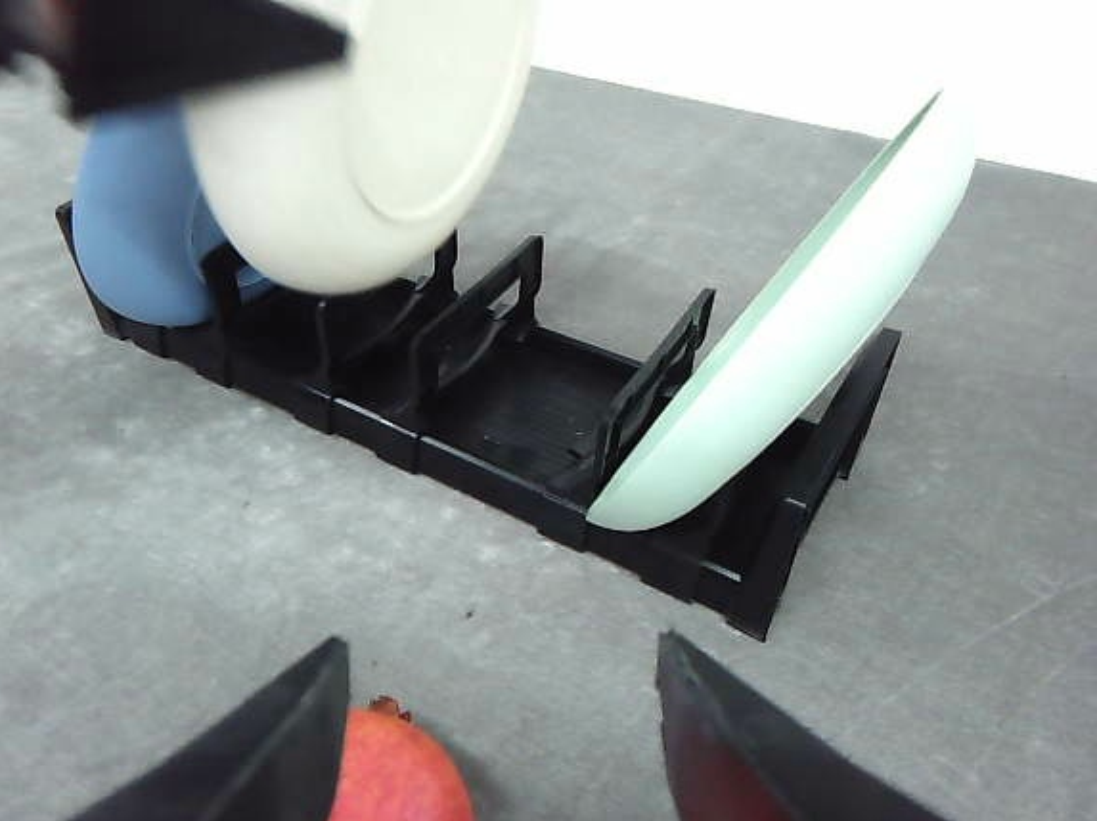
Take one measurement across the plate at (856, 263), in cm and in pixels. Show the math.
Physical size ≈ 16.2 cm
Edge pixels: (632, 531), (971, 128)
Apparent size = √((971 − 632)² + (531 − 128)²) = 527 px
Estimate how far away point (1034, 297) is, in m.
0.513
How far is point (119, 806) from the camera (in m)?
0.080
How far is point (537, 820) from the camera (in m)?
0.299
